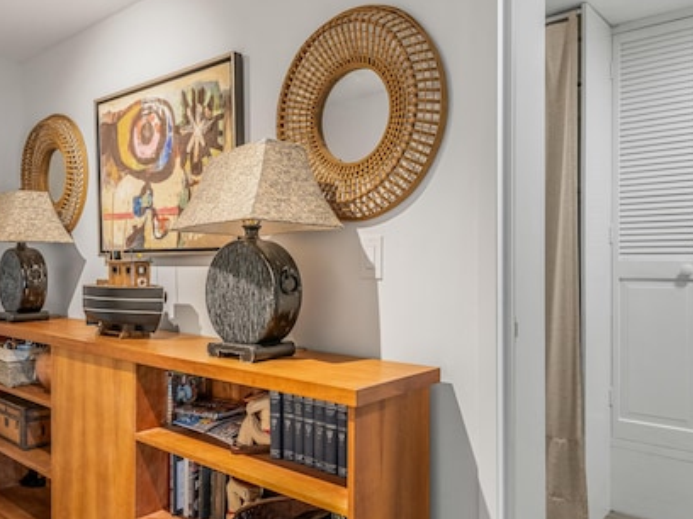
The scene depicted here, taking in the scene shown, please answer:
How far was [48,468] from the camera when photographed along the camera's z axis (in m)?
2.50

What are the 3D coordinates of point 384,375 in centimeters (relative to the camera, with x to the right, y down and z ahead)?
(10, 30, 148)

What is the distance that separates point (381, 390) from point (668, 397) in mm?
1879

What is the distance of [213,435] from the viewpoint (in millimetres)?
1876

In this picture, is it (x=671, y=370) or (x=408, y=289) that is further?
(x=671, y=370)

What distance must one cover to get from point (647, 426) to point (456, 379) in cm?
162

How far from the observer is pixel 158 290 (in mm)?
2195

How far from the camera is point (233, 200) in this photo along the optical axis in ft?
5.48

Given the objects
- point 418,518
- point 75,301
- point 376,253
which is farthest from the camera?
point 75,301

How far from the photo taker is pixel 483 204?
1.53 metres

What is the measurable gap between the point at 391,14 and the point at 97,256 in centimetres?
197

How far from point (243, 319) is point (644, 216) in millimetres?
2005

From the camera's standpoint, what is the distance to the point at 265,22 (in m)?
2.15

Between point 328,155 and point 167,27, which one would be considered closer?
point 328,155

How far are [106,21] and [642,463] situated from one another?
10.9 feet

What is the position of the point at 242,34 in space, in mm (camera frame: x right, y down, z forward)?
(-370, -817, 2244)

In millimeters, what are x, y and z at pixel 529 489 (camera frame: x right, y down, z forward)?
(530, 668, 1599)

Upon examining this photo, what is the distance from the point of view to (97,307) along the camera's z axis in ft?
7.50

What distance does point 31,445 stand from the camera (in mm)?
2757

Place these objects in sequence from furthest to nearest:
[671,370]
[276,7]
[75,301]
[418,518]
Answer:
[75,301] > [671,370] > [276,7] > [418,518]

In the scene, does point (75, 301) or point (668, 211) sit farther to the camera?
point (75, 301)

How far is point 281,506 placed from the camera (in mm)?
1832

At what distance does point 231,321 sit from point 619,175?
204cm
